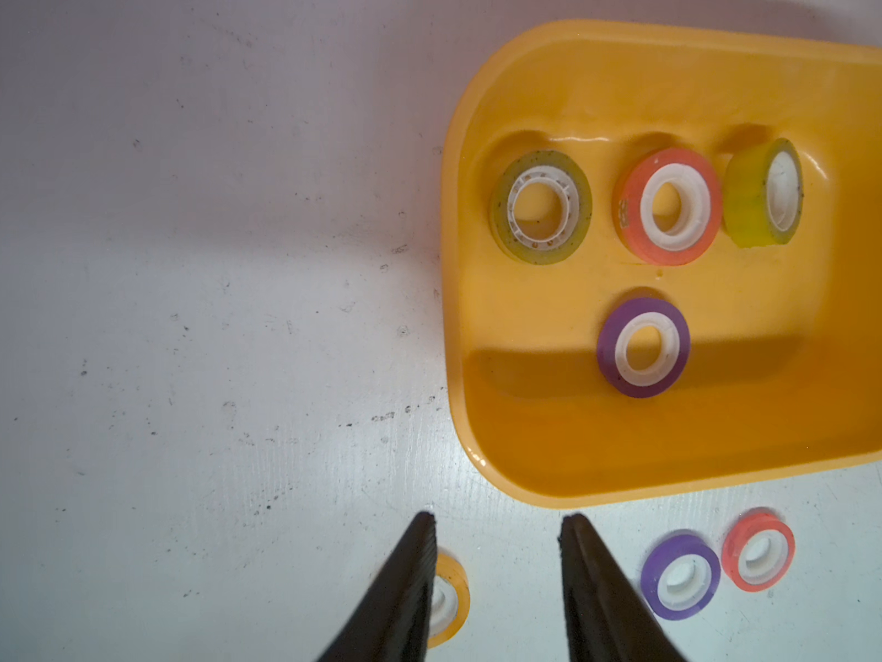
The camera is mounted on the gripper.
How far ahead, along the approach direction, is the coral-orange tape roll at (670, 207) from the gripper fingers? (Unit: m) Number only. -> 0.141
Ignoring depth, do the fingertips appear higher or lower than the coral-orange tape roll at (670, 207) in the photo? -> lower
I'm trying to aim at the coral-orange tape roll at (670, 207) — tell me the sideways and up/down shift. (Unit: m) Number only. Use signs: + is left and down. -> [-0.094, -0.052]
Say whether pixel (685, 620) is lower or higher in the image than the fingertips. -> lower
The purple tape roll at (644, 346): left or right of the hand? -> right
